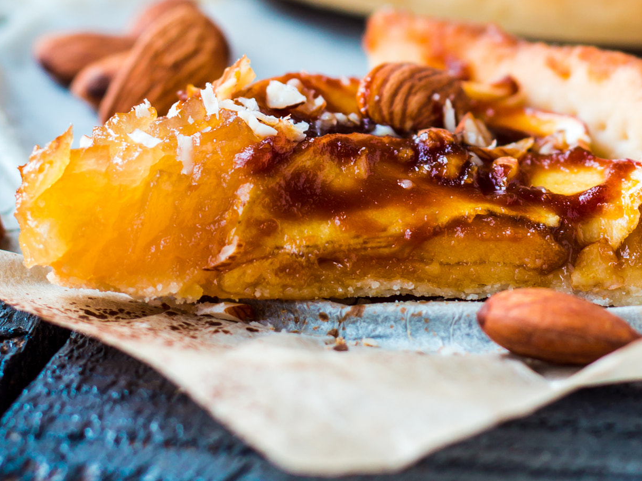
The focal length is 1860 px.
### Give me the longest visible dimension of the whole almond @ x=553, y=326.
A) 4.0 centimetres B) 7.0 centimetres C) 12.1 centimetres D) 2.3 centimetres
D

### What is the depth value of the whole almond @ x=553, y=326?
A) 26.2 centimetres B) 12.4 centimetres
A

